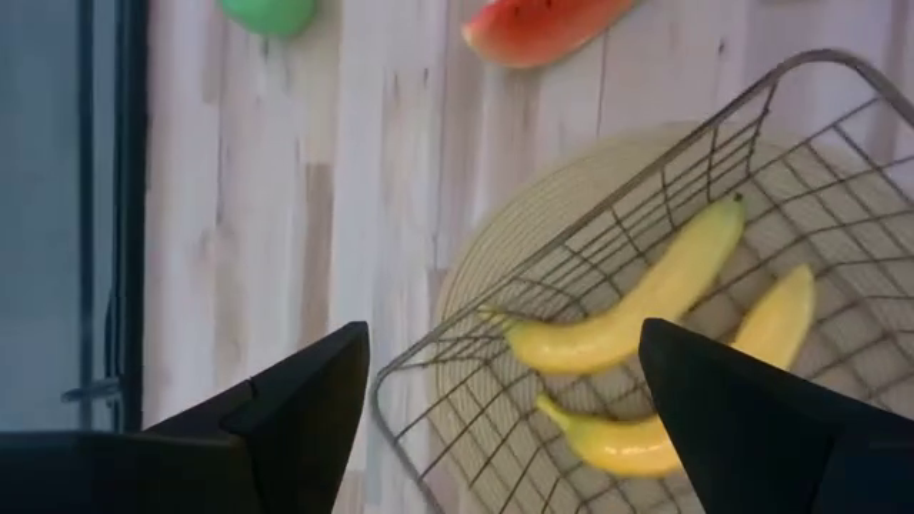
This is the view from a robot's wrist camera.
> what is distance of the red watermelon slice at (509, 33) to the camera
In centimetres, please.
29.2 centimeters
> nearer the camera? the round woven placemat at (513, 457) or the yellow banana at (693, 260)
the yellow banana
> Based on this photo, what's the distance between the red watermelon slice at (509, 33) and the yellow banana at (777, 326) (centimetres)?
24.2 centimeters
